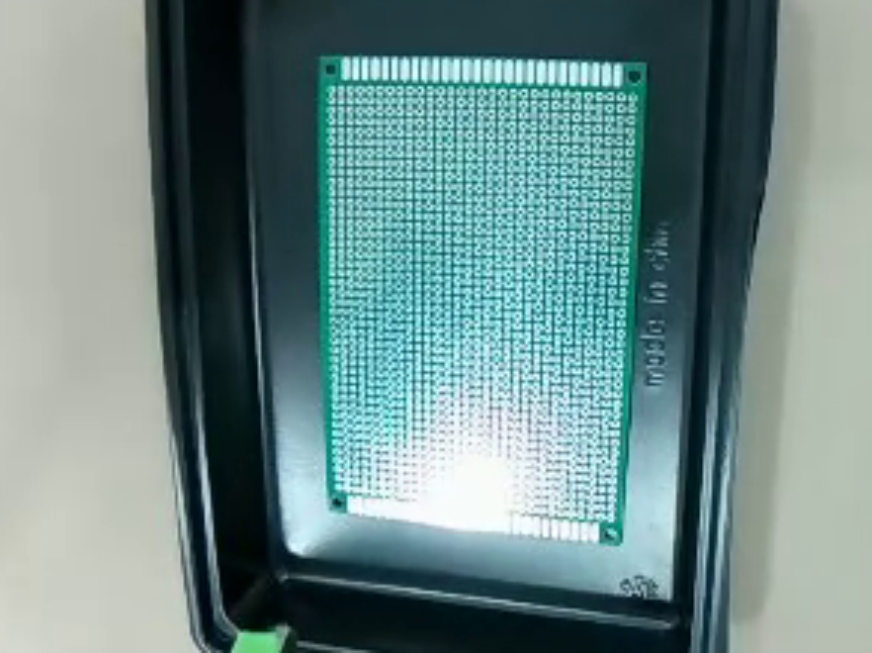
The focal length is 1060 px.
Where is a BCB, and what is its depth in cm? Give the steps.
Location: (490, 286)
Edges: (472, 529), (484, 60)
Span in pixels = √((484 - 472)² + (529 - 60)²) = 469 px
Physical span ≈ 11.9 cm
Depth = focal length × physical span / span in pixels = 1060 × 11.9 / 469 = 26.9 cm
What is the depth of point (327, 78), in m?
0.25
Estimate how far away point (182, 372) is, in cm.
24.4
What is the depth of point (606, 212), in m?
0.24
